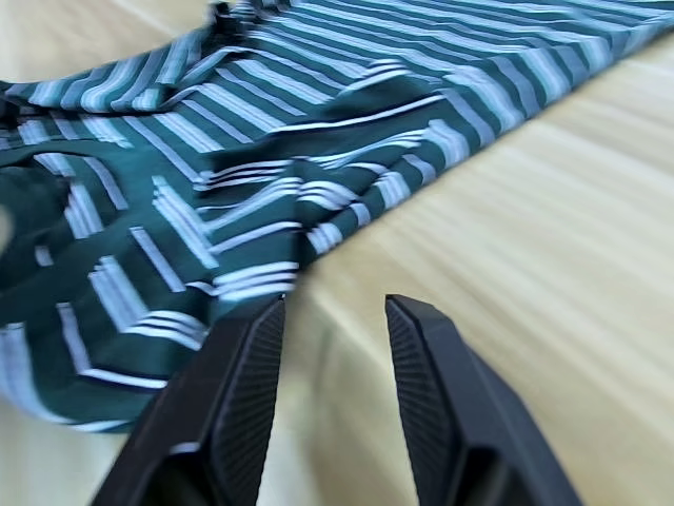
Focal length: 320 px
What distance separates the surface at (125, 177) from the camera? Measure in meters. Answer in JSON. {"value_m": 0.179}
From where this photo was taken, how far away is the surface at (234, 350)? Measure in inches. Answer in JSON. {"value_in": 2.6}
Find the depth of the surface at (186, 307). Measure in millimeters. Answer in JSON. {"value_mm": 120}
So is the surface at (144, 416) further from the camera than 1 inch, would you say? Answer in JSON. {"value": true}
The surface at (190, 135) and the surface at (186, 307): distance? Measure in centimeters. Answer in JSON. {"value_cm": 13.0}
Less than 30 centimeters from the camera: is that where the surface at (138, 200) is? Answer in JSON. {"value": true}
